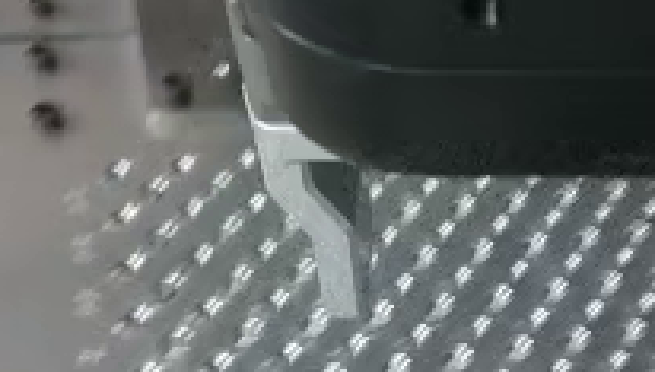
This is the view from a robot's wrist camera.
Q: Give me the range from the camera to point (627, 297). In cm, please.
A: 31.1 centimeters or so.
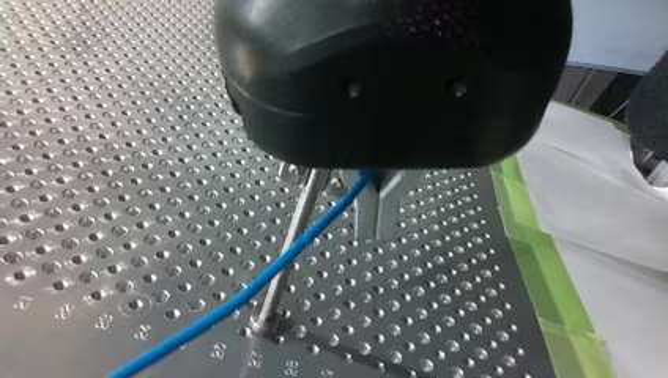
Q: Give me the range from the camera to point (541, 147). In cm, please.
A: 63.6 centimeters or so.
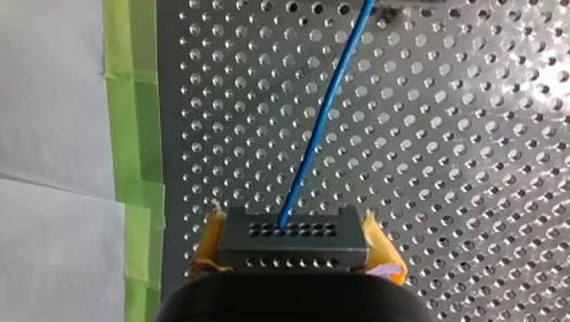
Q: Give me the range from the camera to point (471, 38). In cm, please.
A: 29.5 centimeters or so.
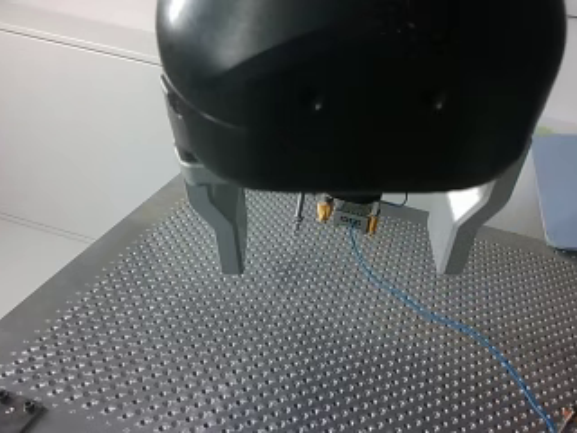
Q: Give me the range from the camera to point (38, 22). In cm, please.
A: 173.6 centimeters or so.
